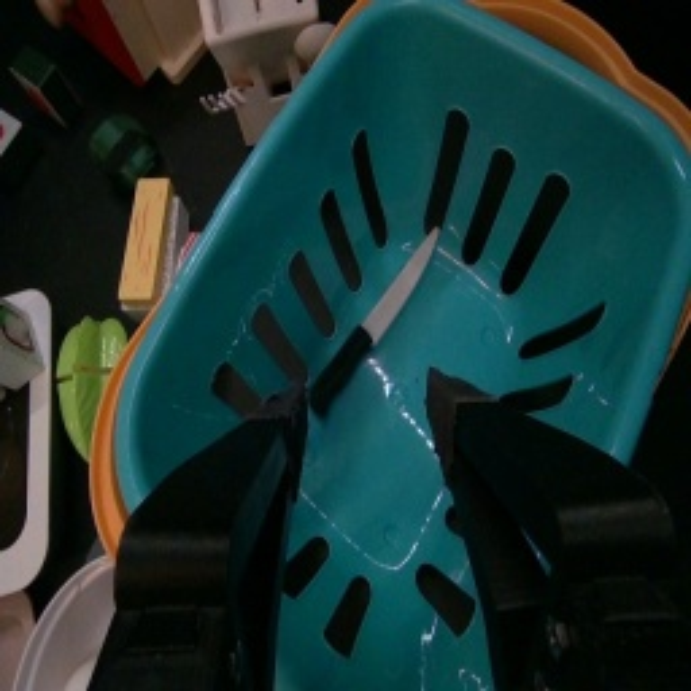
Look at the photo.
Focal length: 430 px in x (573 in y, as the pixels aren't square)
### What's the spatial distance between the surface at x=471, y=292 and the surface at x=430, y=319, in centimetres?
3.2 centimetres

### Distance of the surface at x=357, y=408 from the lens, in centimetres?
28.1 centimetres

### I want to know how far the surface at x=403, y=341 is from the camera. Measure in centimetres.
28.9 centimetres

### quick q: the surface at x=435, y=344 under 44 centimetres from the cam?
Yes

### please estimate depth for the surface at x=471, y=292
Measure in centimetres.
29.4 centimetres

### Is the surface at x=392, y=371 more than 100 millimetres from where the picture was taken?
Yes

